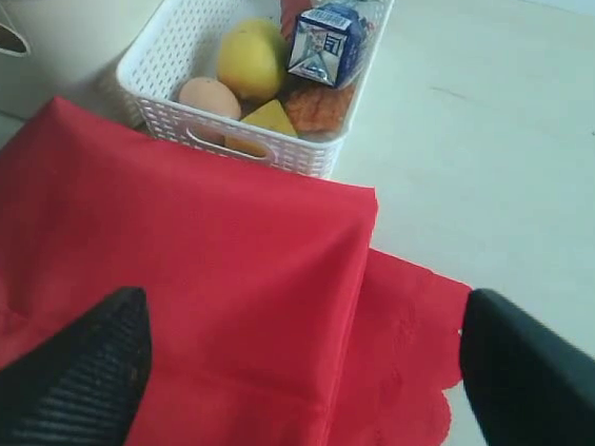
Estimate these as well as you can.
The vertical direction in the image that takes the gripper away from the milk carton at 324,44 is down.
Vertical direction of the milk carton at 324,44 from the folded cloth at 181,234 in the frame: up
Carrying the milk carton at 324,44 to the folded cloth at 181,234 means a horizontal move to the left in the frame.
